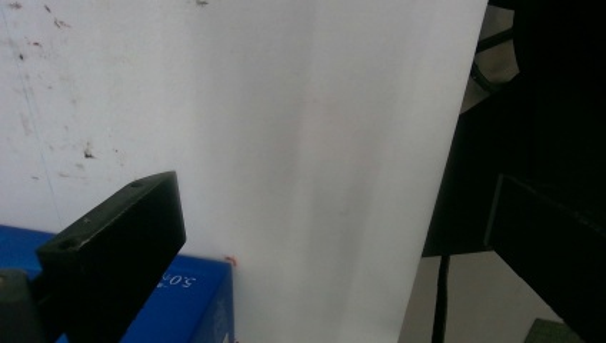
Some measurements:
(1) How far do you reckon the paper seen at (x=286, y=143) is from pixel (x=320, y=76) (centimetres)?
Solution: 5.0
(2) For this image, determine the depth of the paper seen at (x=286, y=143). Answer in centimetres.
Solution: 21.2
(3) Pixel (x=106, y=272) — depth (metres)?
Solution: 0.061
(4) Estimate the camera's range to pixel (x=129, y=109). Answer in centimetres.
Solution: 21.7
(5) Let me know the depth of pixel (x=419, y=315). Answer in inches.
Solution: 40.9
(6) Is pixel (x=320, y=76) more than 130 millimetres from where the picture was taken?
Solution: yes
